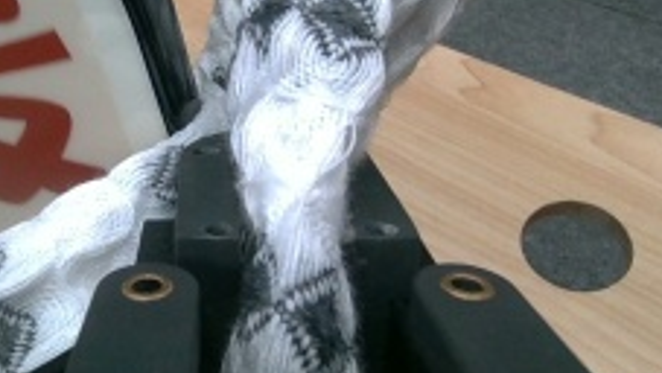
depth to the point at (x=56, y=16): 98 millimetres.
Distance (the point at (x=56, y=16), the point at (x=48, y=91)): 16 millimetres.
estimated depth of the point at (x=453, y=214): 362 millimetres.
the point at (x=389, y=339) depth estimate: 83 millimetres.
the point at (x=48, y=91) distance from lens: 107 millimetres.
the point at (x=514, y=77) compared to the point at (x=202, y=147), nearer: The point at (x=202, y=147).
viewer distance to the point at (x=511, y=155): 376 millimetres.
